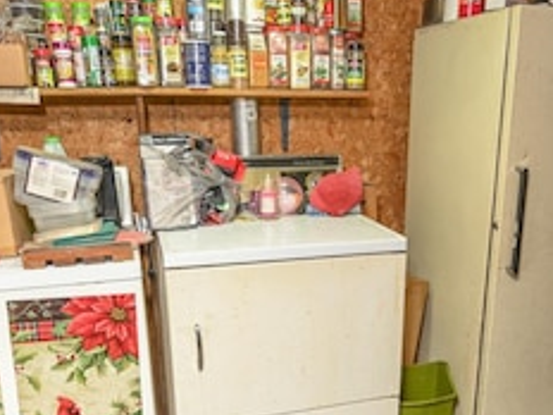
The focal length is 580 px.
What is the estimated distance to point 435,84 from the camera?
2.25 meters

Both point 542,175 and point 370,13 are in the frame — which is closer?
point 542,175

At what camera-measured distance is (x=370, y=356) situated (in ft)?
6.20

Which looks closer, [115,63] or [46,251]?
[46,251]

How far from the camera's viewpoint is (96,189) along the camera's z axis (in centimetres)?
197

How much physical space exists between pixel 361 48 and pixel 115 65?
2.96 feet

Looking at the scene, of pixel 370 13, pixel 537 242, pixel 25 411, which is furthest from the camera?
pixel 370 13

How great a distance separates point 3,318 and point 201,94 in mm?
1024

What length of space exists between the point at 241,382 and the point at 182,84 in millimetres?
1059

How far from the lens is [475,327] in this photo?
197cm

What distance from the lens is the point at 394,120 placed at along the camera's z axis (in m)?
2.57

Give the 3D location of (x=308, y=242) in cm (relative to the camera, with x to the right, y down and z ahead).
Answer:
(11, 12, 183)

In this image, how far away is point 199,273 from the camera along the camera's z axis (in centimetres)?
173

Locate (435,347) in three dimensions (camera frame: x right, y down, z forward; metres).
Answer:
(0.66, 0.58, 2.26)

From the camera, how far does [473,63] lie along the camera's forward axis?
2.00 meters

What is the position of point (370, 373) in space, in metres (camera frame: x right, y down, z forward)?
(0.33, 0.58, 1.90)

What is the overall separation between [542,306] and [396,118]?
3.44 feet

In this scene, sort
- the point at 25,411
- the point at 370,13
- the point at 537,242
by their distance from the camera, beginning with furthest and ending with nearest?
the point at 370,13 > the point at 537,242 > the point at 25,411

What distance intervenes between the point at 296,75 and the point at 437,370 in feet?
4.10

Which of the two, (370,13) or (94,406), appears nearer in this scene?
(94,406)

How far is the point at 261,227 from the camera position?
2.07 m

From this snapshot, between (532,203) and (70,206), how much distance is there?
59.2 inches

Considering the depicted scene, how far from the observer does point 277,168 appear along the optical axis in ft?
7.77
